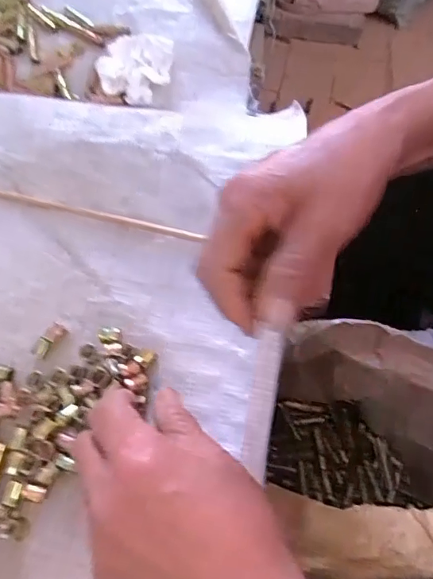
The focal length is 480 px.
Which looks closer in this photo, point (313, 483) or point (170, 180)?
point (170, 180)

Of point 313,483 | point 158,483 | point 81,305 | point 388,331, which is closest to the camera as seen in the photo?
point 158,483

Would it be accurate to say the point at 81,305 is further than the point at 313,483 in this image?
No

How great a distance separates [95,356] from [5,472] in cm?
8.2

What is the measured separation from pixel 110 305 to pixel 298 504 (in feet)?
0.61

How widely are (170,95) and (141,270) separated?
0.614ft

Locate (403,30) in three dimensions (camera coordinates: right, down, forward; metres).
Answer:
(0.474, -0.657, 1.160)

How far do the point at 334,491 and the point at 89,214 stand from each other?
0.37m

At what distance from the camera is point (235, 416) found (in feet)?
0.98

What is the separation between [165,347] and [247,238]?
0.12 meters

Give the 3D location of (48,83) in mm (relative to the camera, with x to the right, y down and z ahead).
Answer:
(-155, -190, 435)

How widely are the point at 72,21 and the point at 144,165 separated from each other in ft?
0.66

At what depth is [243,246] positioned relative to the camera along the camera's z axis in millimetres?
224

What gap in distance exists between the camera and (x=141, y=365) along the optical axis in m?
0.31

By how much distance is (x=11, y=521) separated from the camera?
280 millimetres

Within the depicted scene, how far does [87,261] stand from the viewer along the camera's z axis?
346 mm

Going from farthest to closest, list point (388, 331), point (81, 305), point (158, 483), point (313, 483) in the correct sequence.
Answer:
point (313, 483) > point (388, 331) > point (81, 305) > point (158, 483)

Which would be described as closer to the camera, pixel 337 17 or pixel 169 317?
pixel 169 317

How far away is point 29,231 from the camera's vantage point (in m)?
0.36

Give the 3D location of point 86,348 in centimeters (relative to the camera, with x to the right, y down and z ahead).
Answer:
(-8.6, 3.9, 31.8)

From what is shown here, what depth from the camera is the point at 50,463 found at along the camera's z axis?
0.29m

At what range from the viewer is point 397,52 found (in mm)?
1171

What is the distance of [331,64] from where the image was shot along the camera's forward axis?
3.700 feet
